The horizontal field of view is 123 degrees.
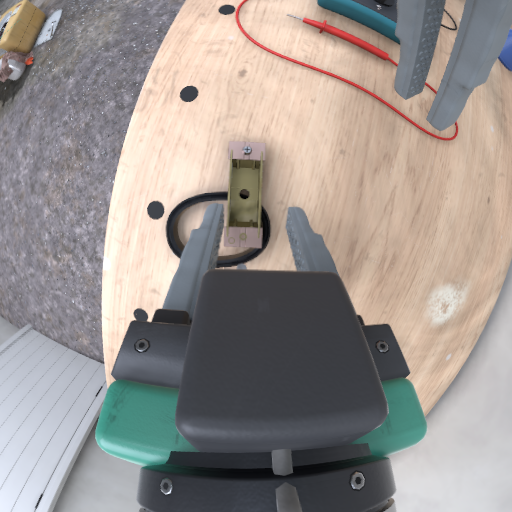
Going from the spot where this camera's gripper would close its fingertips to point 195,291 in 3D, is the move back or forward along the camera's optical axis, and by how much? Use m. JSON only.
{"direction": "back", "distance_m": 0.076}

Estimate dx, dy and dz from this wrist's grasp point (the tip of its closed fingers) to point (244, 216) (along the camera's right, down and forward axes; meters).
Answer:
(-0.009, -0.004, 0.030)

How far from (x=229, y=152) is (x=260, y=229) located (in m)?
0.07

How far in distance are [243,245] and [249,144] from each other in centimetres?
8.4

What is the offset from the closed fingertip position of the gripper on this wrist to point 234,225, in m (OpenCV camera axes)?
(-0.017, 0.004, 0.021)

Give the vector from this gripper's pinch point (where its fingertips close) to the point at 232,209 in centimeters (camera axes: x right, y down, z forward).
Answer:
(-1.9, -1.0, 2.9)

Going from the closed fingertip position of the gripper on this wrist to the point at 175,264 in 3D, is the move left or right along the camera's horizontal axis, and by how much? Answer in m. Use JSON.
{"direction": "left", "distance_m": 0.080}

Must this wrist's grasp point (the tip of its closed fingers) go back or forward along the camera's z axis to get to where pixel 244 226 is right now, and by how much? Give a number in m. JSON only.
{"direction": "forward", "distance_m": 0.025}

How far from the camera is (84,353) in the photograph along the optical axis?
49.68 inches

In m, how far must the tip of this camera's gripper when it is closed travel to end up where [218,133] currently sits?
0.10

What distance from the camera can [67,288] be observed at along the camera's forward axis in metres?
1.14

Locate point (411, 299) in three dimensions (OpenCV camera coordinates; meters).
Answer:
(0.199, 0.056, 0.258)

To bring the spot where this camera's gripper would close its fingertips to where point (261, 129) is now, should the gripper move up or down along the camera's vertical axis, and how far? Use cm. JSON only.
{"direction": "up", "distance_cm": 9.0}

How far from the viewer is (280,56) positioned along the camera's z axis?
0.588 feet

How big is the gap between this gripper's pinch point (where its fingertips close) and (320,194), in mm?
89

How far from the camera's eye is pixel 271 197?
0.22 meters

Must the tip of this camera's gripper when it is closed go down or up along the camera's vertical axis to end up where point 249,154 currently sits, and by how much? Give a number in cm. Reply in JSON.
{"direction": "up", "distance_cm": 5.4}

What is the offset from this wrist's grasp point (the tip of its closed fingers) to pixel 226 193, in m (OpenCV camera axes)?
(-0.025, -0.026, 0.035)

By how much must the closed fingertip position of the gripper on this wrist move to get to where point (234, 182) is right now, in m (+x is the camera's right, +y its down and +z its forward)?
(-0.018, -0.033, 0.027)

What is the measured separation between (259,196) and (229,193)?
0.02 meters
